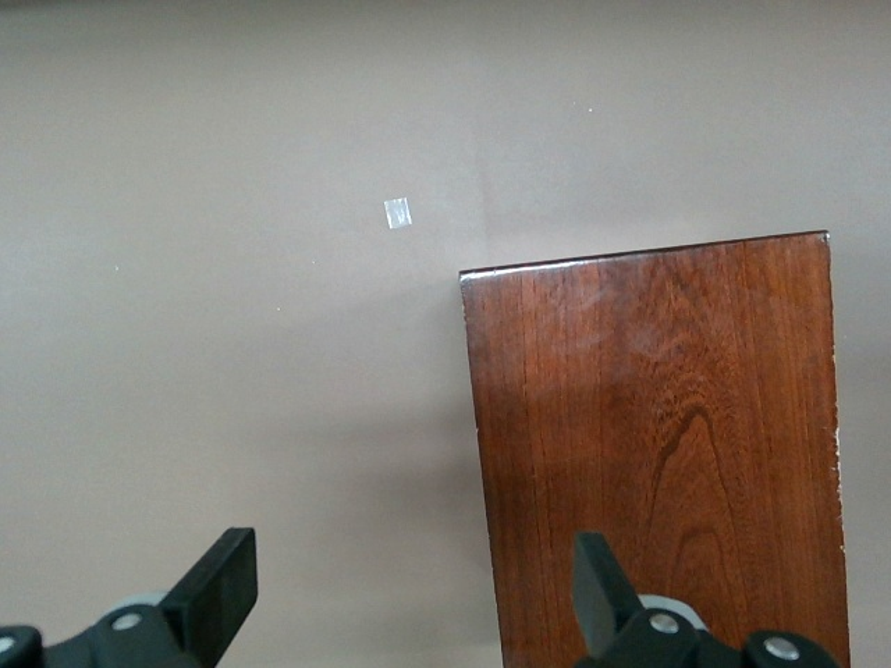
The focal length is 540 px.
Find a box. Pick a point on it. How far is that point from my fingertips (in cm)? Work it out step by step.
Where the fingertips would meet: at (415, 543), depth ≈ 16.4 cm
Box: at (655, 446), depth ≈ 38.1 cm
Ahead = object depth - fingertip depth = 38.1 - 16.4 = 21.7 cm
Right of the fingertips ≈ 15.6 cm
Down from the fingertips ≈ 1.3 cm
Distance = √(ahead² + right² + down²) = √(21.7² + 15.6² + 1.3²) = 26.8 cm
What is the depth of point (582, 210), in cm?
57.2
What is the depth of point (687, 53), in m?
0.557
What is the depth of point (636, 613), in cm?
11.1
